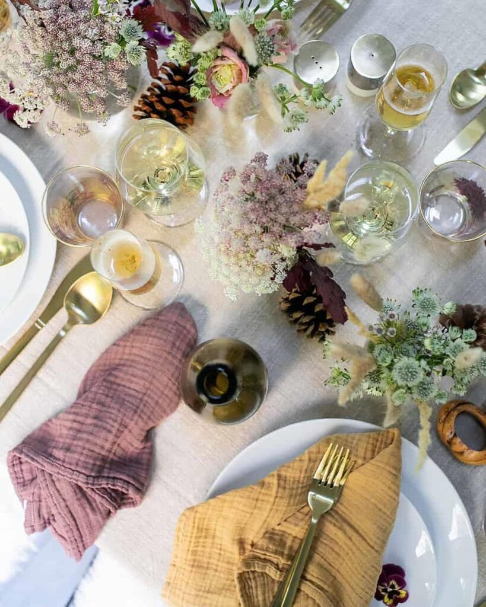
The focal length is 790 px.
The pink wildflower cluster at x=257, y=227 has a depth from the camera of 0.75 metres.
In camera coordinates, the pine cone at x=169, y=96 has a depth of 0.91 metres.
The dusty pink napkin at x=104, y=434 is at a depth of 0.90 metres.
